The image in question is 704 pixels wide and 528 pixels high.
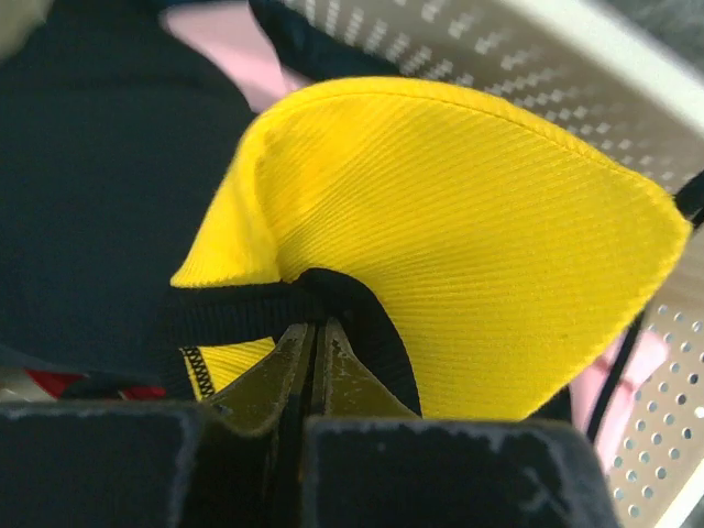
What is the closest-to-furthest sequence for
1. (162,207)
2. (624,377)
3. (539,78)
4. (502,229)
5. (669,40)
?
(502,229) → (539,78) → (162,207) → (624,377) → (669,40)

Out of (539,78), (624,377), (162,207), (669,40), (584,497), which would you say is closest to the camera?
(584,497)

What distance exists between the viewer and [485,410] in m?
0.150

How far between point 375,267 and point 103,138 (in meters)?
0.123

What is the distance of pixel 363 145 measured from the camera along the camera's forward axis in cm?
12.4

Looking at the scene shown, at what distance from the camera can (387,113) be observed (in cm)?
11.7

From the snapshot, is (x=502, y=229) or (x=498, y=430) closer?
(x=498, y=430)

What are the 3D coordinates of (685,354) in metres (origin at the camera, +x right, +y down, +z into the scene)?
(0.148, 0.040, 0.211)

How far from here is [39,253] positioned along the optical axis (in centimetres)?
17.8

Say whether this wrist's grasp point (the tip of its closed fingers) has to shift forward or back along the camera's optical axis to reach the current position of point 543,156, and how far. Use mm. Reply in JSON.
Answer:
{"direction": "back", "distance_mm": 29}

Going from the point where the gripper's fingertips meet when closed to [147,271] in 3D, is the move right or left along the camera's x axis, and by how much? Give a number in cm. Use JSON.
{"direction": "left", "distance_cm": 7.0}

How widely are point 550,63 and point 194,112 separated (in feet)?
0.432

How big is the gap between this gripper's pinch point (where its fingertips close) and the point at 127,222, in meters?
0.093

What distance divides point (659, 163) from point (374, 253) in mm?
106

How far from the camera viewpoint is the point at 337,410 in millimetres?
75

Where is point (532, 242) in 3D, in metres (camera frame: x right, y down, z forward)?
(0.049, -0.006, 0.131)

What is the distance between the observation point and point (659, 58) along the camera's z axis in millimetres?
124

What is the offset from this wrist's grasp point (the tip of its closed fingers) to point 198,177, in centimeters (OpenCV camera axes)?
(-5.2, -5.3, 3.9)

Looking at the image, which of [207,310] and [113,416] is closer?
[113,416]

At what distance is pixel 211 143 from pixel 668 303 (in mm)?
219

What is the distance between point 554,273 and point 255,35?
0.485ft

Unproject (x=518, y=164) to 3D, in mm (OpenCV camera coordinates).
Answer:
(42, -25, 122)

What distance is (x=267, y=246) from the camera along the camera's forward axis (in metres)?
0.134

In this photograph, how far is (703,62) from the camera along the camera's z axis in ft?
0.941

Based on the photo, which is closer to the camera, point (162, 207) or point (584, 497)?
point (584, 497)

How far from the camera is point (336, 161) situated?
0.418ft

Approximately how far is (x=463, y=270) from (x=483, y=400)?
4.4cm
